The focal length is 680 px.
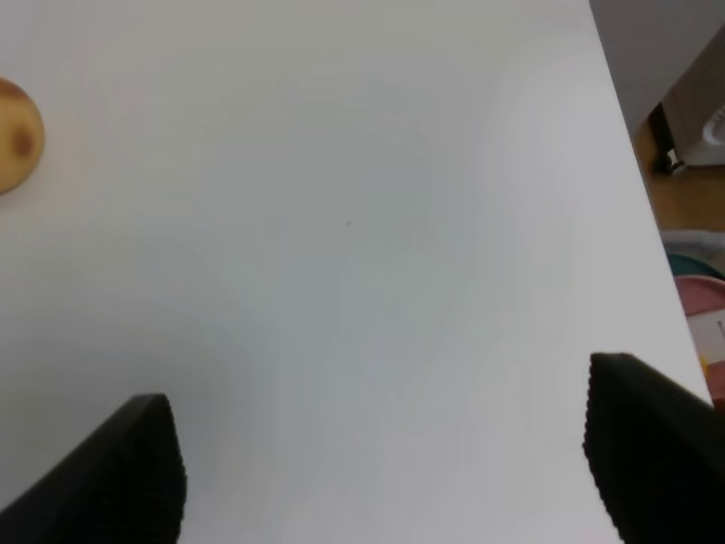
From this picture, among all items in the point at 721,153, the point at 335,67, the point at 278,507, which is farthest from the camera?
the point at 721,153

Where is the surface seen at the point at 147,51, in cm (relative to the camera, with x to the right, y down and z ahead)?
(-15.2, -16.1, 49.4)

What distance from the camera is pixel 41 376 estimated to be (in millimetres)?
394

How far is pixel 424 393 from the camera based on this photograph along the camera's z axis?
1.355 ft

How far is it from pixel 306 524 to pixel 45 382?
0.553 ft

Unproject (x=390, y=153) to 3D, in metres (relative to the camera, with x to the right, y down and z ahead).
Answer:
(0.022, -0.086, 0.481)

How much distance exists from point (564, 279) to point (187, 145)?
26.9 centimetres

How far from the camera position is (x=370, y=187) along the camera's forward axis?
0.468 metres

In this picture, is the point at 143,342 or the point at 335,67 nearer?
the point at 143,342

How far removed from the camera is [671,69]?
1.127 meters

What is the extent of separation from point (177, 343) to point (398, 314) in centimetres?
13.6

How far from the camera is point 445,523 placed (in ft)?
1.264

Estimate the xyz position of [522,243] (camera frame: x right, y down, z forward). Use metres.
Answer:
(0.111, -0.022, 0.463)

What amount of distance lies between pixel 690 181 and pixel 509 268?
127.6 cm

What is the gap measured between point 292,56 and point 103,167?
158mm

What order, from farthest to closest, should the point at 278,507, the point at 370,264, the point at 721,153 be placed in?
the point at 721,153
the point at 370,264
the point at 278,507

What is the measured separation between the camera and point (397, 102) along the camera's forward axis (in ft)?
1.637

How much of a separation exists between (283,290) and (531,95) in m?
0.244

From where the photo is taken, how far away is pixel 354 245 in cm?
44.8

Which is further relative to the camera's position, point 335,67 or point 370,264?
point 335,67

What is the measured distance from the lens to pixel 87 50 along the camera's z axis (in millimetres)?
489

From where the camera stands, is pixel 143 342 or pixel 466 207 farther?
pixel 466 207

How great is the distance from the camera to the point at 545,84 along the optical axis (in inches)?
20.53
